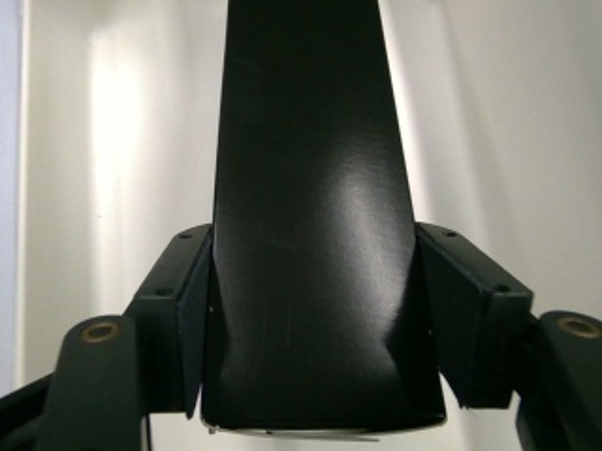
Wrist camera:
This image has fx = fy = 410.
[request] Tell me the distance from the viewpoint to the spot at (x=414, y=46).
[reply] The depth is 22.5 centimeters.
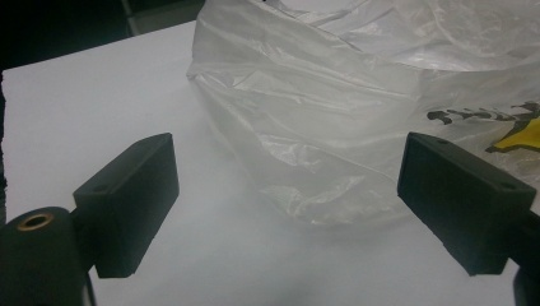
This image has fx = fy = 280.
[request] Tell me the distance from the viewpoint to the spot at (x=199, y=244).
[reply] The depth is 15.7 centimeters.
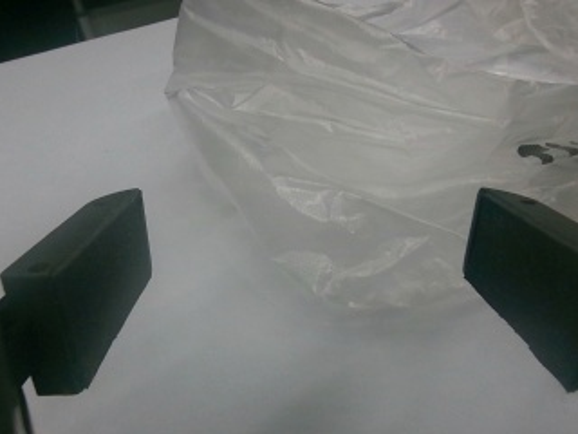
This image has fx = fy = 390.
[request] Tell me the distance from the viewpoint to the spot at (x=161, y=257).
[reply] The depth is 18.2 centimeters.
